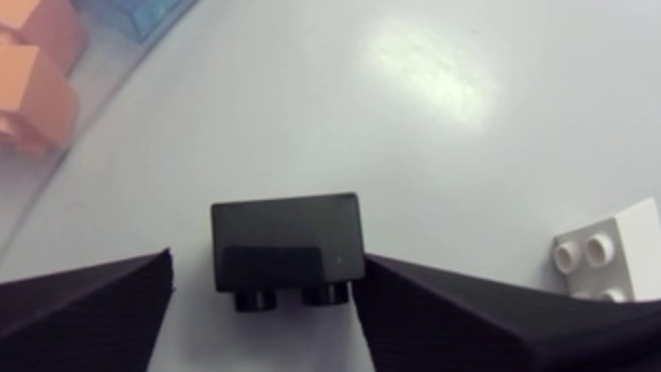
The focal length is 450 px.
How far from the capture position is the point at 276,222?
93 millimetres

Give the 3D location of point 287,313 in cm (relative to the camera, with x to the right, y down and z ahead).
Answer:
(-1.1, 3.5, 11.8)

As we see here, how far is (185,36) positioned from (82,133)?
4.6cm

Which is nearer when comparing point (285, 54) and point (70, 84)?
point (70, 84)

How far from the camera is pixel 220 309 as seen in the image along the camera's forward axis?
0.116 metres

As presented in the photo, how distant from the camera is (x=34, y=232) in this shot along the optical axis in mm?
113

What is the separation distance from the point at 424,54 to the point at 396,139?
33mm

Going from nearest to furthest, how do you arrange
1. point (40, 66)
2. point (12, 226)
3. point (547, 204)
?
point (40, 66) < point (12, 226) < point (547, 204)

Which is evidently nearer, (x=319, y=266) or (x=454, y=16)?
(x=319, y=266)

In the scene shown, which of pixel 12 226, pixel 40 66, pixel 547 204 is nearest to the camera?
pixel 40 66

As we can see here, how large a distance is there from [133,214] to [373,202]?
69mm

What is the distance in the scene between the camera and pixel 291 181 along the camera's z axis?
0.127m

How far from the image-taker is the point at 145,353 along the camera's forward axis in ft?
0.285

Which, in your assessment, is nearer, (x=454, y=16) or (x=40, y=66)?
(x=40, y=66)

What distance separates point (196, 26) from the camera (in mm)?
136

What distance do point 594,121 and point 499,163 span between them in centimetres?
4.9

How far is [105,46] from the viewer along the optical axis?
104 millimetres

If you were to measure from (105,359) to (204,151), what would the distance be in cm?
7.3

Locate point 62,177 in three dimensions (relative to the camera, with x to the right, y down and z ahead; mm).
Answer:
(-80, -1, 118)

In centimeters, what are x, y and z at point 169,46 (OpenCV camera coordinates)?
(-5.1, -4.5, 13.3)

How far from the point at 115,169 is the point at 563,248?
13.8cm

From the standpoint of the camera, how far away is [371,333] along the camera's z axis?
0.097 meters

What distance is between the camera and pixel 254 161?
5.02 inches
